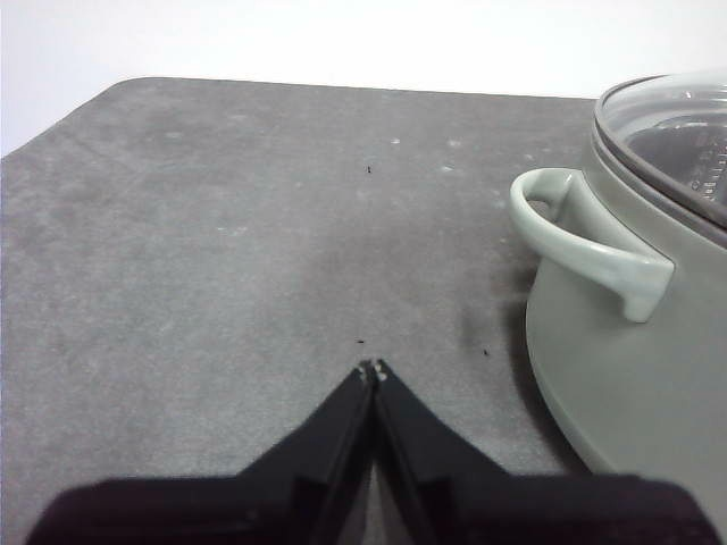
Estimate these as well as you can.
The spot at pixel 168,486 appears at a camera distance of 0.06 m.
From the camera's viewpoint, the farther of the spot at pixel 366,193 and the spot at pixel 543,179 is the spot at pixel 366,193.
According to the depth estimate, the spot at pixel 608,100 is 0.24 m from the camera.
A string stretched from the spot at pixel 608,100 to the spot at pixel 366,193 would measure 0.25 m.
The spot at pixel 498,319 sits 0.33 m from the camera.
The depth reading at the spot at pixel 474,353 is 0.30 m.
